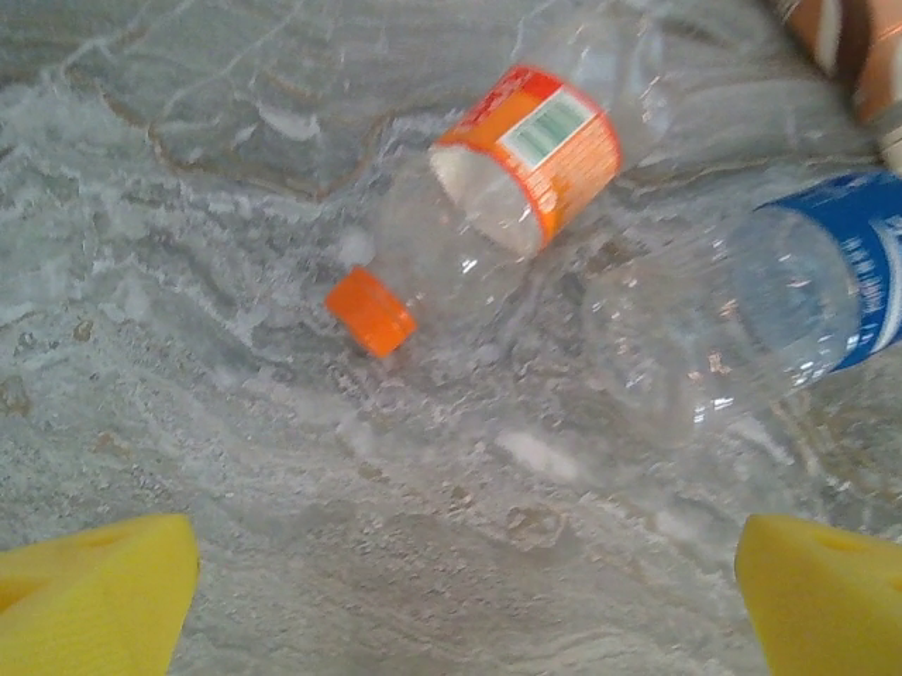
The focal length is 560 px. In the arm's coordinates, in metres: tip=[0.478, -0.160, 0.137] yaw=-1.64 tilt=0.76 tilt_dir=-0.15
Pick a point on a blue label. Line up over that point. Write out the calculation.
Blue label: at (856, 207)
Spot straight below the gripper: (441, 531)
Offset right in the image ≈ 0.136 m
Offset up in the image ≈ 0.105 m
Image right, in the arm's axes = (cos(yaw), sin(yaw)) = (cos(-1.64), sin(-1.64)) = (-0.069, -0.998)
Image up, in the arm's axes = (-sin(yaw), cos(yaw)) = (0.998, -0.069)
Move = offset right · image right + offset up · image up = 0.136 · (-0.069, -0.998) + 0.105 · (0.998, -0.069) = (0.095, -0.143) m
Target = tip + move = (0.478, -0.160) + (0.095, -0.143) = (0.573, -0.303) m
Distance to move = √(0.095² + (-0.143)²) = 0.172 m
Lined up before moving (within 0.02 m)? 0.172 ≥ 0.02, so no
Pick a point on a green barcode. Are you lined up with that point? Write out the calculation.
Green barcode: at (543, 133)
Spot straight below the gripper: (441, 531)
Offset right in the image ≈ 0.029 m
Offset up in the image ≈ 0.127 m
Image right, in the arm's axes = (cos(yaw), sin(yaw)) = (cos(-1.64), sin(-1.64)) = (-0.069, -0.998)
Image up, in the arm's axes = (-sin(yaw), cos(yaw)) = (0.998, -0.069)
Move = offset right · image right + offset up · image up = 0.029 · (-0.069, -0.998) + 0.127 · (0.998, -0.069) = (0.125, -0.038) m
Target = tip + move = (0.478, -0.160) + (0.125, -0.038) = (0.603, -0.198) m
Distance to move = √(0.125² + (-0.038)²) = 0.131 m
Lined up (within 0.02 m)? 0.131 ≥ 0.02, so no
